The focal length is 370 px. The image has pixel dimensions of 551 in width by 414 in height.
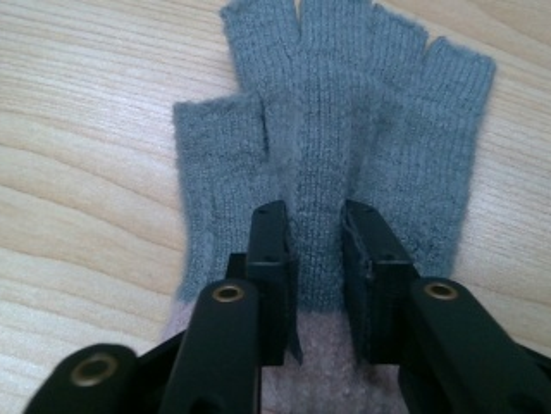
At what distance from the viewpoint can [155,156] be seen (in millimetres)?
129

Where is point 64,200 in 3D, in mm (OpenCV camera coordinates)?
(-70, -2, 125)

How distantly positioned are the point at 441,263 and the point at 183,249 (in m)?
0.073

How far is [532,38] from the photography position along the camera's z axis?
0.466 feet

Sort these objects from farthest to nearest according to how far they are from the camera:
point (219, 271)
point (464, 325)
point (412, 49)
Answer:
point (412, 49) → point (219, 271) → point (464, 325)

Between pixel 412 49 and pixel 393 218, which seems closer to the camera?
pixel 393 218

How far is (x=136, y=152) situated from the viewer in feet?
0.426

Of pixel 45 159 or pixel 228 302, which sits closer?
pixel 228 302

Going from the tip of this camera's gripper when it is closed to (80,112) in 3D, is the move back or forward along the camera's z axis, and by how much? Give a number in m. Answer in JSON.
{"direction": "forward", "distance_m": 0.023}

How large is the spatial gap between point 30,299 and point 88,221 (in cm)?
2.9

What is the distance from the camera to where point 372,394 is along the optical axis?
0.088 m

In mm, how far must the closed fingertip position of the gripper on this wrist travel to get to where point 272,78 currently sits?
49

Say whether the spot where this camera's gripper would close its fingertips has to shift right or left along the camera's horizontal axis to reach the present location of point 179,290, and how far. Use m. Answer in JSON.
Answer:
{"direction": "left", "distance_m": 0.039}

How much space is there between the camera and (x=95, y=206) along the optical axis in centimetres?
12.4

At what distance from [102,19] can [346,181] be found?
0.392 ft

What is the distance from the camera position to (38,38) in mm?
145

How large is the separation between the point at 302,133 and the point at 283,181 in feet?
0.047

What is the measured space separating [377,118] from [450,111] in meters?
0.024

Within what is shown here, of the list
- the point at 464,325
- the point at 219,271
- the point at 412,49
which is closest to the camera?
the point at 464,325

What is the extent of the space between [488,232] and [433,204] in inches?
1.23

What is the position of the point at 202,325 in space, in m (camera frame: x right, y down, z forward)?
(-0.012, 0.019, 0.061)

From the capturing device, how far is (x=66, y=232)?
0.122 m

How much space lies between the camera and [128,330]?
0.113 m

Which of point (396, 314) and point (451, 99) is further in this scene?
point (451, 99)

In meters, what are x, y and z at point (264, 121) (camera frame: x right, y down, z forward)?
(-0.003, -0.026, 0.114)

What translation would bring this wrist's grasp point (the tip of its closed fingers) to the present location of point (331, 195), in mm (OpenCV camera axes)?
(4, -11, -15)

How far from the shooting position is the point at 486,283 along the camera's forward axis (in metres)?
0.113
